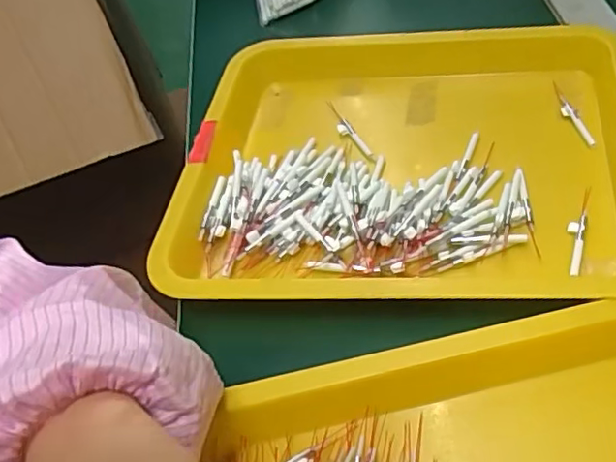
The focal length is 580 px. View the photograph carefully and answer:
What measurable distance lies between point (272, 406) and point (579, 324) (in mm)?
175

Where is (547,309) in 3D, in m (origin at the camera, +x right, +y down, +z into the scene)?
(0.136, 0.045, 0.312)

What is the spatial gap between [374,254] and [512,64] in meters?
0.22

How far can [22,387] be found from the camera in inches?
9.87

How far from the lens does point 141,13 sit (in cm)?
164.4

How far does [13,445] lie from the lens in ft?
0.83

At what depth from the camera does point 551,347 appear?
0.31 m

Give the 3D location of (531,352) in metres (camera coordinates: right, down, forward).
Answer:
(0.125, 0.068, 0.310)

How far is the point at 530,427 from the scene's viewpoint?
30.8 cm

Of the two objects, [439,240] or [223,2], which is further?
[223,2]

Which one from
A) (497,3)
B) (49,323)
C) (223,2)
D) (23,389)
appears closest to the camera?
(23,389)

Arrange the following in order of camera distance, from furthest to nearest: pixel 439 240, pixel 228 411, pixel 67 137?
pixel 67 137, pixel 439 240, pixel 228 411

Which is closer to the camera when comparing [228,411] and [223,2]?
[228,411]

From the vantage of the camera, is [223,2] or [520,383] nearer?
[520,383]

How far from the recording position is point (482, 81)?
485 millimetres

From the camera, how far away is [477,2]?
589 mm

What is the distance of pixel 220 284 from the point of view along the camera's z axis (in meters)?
0.38

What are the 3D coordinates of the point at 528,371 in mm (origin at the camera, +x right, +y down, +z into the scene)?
(125, 80, 315)

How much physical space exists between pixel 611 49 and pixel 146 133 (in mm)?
456

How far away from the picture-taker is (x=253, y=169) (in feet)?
1.52

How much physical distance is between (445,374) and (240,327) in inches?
5.50

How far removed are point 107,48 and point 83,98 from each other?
2.14 inches

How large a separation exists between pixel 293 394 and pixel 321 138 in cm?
22.9
